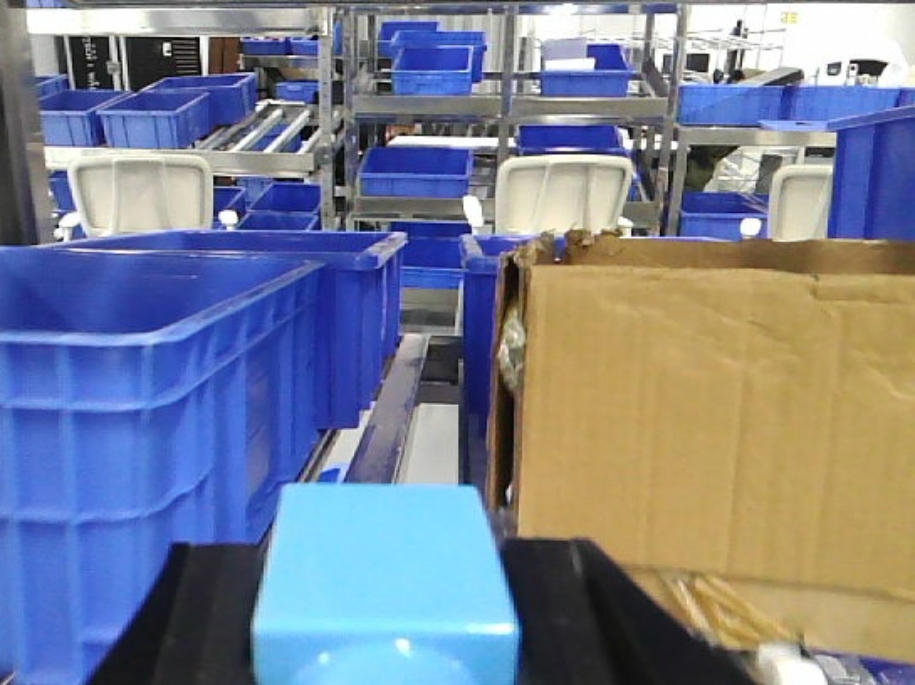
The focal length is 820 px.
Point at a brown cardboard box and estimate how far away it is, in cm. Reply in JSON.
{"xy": [711, 418], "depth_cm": 39.4}
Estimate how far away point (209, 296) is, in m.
0.718
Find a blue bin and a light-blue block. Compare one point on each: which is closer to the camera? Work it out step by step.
Blue bin: pixel (62, 415), depth: about 32.8 cm
Light-blue block: pixel (386, 630), depth: about 8.6 cm
Depths: 8.6 < 32.8
Closer: light-blue block
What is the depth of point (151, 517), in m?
0.357
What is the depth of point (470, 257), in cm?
71.1
